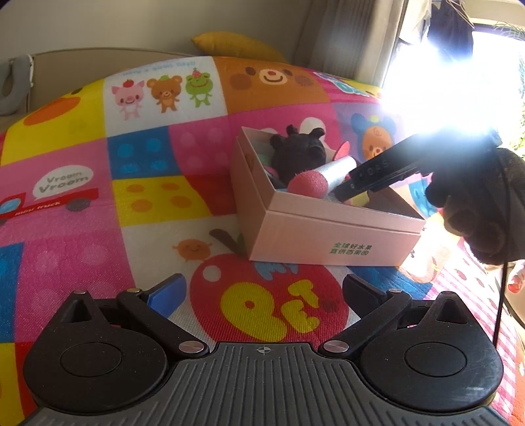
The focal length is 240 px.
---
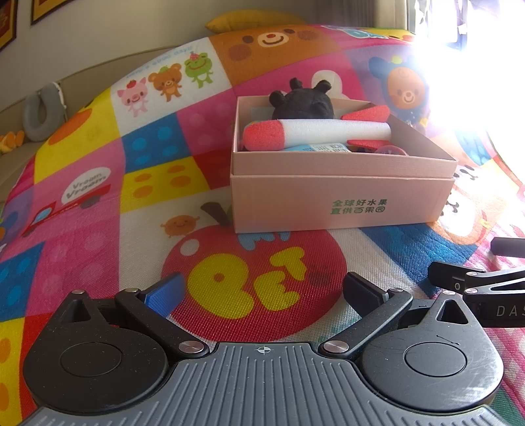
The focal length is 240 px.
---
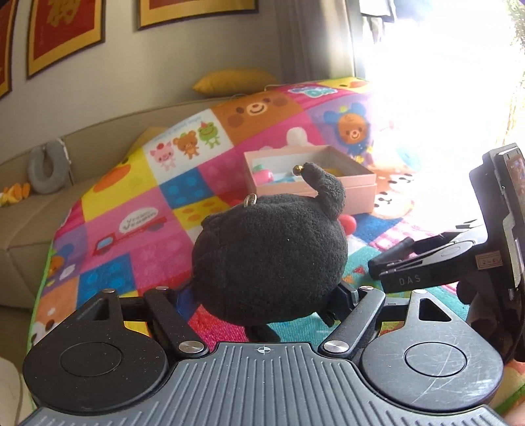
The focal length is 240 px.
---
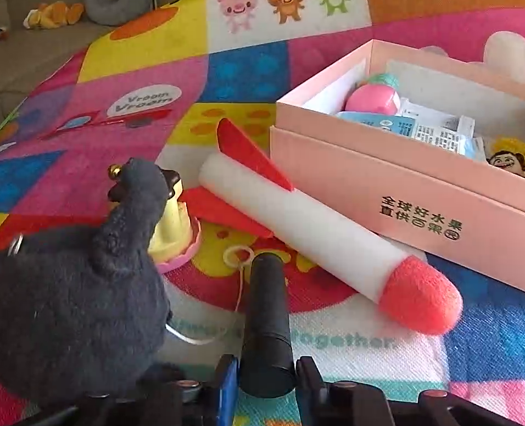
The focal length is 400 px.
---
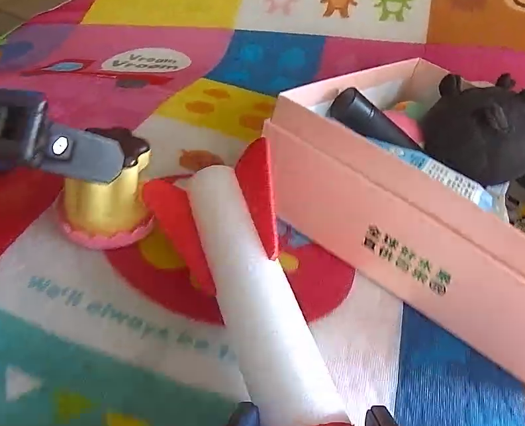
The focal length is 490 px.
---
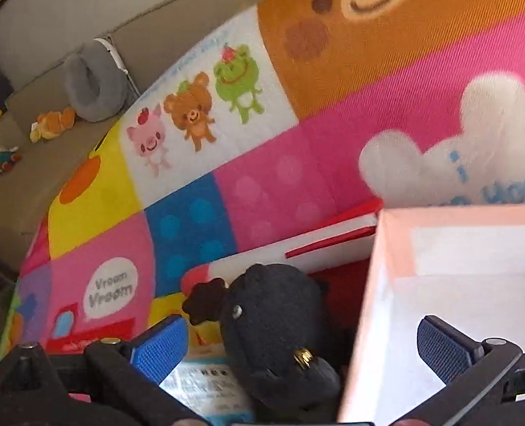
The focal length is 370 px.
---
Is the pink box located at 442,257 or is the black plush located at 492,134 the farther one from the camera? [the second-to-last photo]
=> That would be the black plush.
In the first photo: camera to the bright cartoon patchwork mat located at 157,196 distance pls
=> I'd estimate 25.2 cm.
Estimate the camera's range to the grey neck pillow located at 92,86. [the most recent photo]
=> Its depth is about 127.3 cm.
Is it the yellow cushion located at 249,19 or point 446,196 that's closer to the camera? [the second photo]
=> It's point 446,196.
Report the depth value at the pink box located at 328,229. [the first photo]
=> Approximately 20.6 cm.
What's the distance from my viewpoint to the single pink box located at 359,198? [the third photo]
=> About 37.5 cm.
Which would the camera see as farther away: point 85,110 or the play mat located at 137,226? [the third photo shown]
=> That's point 85,110.
